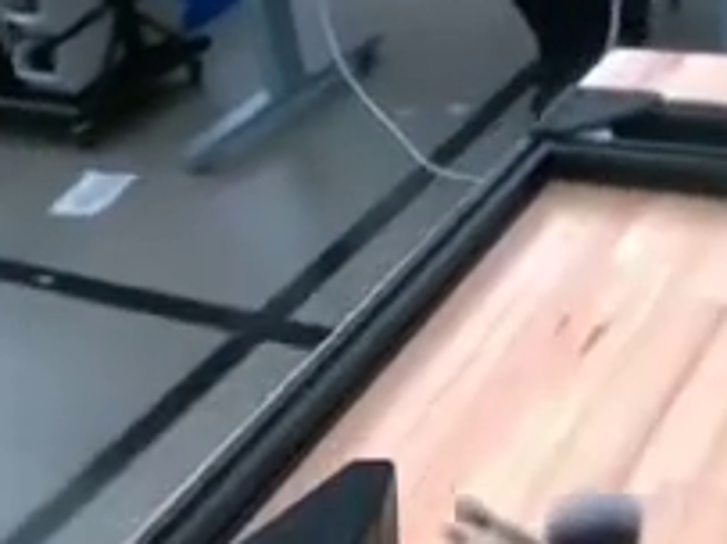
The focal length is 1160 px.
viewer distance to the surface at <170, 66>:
313 centimeters
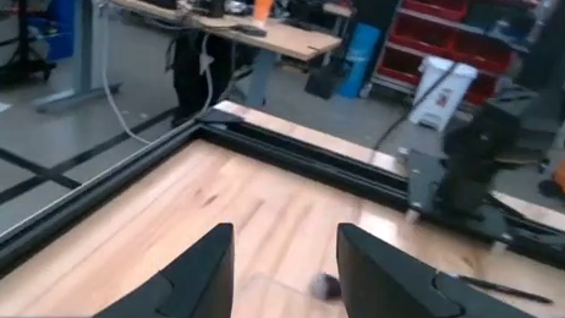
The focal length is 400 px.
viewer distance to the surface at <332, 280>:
36 centimeters
